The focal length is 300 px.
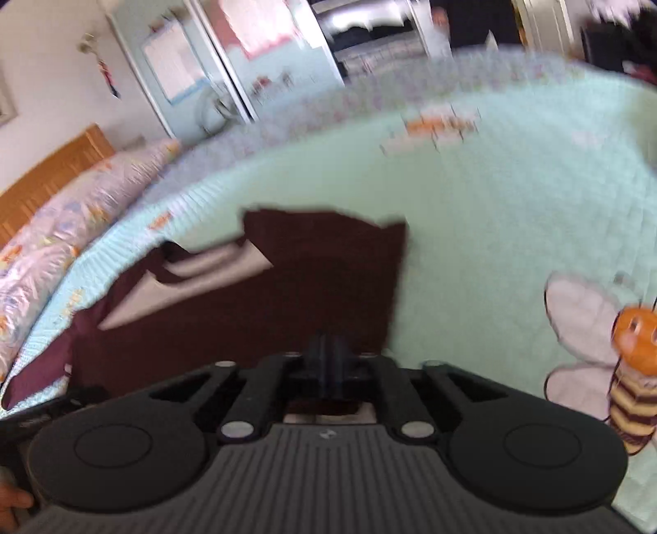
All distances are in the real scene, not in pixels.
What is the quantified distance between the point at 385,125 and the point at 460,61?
0.59m

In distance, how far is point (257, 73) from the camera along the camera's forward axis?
1871mm

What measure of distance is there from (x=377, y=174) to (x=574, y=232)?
226 millimetres

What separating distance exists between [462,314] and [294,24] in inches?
88.25

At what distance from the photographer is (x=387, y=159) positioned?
36.1 cm

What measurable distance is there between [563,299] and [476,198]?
0.419 ft

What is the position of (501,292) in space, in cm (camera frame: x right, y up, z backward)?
(10.6, -1.5, -16.8)

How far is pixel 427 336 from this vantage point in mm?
170

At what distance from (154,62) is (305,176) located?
2.49m

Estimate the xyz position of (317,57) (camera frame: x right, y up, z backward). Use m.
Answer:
(-0.084, 1.453, -1.764)

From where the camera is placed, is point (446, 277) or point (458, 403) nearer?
point (458, 403)

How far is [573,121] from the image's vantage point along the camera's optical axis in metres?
0.27

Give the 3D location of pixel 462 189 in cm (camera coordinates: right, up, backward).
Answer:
(12.2, 7.2, -25.9)

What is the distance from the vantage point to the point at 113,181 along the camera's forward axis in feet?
3.27

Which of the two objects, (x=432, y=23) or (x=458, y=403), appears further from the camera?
(x=432, y=23)

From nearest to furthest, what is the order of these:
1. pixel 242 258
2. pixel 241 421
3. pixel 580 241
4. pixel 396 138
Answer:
pixel 241 421 → pixel 580 241 → pixel 242 258 → pixel 396 138

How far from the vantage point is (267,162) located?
557mm

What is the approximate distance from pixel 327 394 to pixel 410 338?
0.10 m

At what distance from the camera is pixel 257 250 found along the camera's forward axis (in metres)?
0.30

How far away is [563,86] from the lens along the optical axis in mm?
359

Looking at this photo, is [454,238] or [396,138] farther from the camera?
[396,138]

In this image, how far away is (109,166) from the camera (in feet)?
3.48

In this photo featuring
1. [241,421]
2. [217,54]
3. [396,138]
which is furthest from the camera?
[217,54]
